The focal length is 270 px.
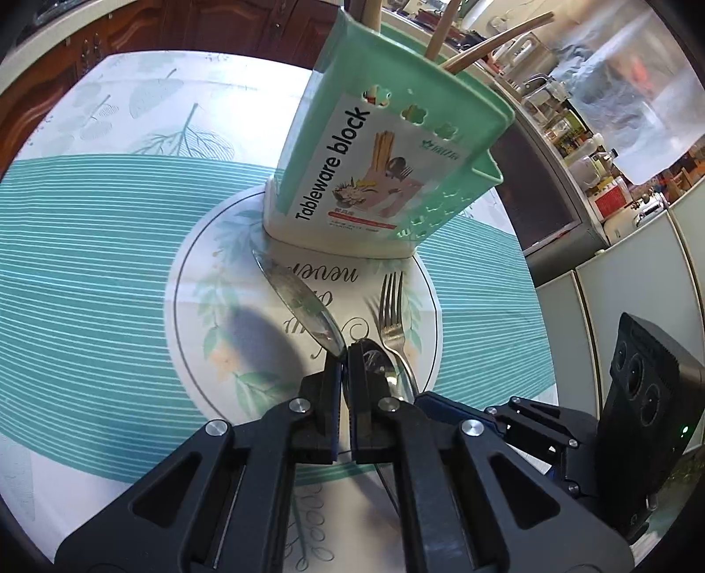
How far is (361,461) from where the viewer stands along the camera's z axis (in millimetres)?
67

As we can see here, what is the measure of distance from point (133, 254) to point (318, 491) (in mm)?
172

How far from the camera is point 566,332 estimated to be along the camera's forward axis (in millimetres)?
588

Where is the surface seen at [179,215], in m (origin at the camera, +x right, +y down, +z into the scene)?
(-0.107, -0.041, 0.146)

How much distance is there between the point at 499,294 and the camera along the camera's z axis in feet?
0.856

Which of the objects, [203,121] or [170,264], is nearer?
[170,264]

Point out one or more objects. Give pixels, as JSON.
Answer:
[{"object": "large steel spoon", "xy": [300, 303]}, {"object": "mint-green plastic utensil holder", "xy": [387, 145]}]

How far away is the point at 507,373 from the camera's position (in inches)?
8.72

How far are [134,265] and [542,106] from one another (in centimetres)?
133.4

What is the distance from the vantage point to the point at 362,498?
0.408 feet

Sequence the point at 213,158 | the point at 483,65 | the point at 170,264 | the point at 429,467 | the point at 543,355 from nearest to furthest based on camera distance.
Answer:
1. the point at 429,467
2. the point at 170,264
3. the point at 213,158
4. the point at 543,355
5. the point at 483,65

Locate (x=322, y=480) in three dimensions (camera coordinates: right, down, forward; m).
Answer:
(-0.014, 0.111, 0.121)

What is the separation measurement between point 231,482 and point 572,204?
900 mm

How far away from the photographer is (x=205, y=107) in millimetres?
186

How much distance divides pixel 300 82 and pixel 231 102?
106 millimetres

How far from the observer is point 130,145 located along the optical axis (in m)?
0.140

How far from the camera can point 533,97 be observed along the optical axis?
751mm
